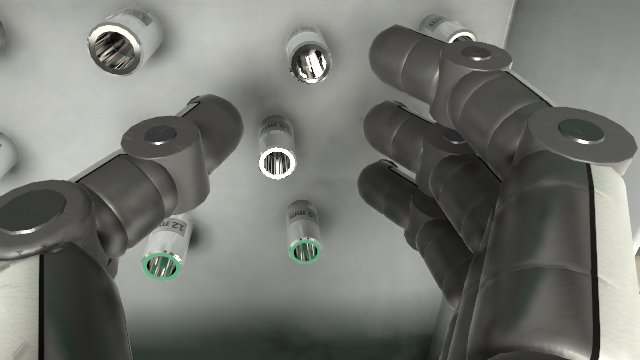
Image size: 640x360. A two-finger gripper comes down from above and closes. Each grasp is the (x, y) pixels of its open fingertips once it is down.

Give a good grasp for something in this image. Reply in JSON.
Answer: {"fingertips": [[263, 60], [348, 34]]}

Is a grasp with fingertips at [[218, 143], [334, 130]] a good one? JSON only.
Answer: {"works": true}

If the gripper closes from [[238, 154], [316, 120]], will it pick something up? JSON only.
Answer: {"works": true}

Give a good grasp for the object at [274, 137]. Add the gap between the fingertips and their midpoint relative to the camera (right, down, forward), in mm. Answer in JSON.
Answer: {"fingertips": [[236, 138], [316, 136]], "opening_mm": 40, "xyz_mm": [-22, -22, 219]}

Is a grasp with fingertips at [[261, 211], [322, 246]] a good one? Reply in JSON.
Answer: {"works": true}

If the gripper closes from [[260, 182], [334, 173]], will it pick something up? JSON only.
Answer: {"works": false, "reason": "misses"}

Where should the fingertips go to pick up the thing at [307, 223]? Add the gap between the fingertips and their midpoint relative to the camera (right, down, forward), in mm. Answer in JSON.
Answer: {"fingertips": [[267, 224], [337, 216]], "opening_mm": 40, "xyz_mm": [-10, 23, 247]}

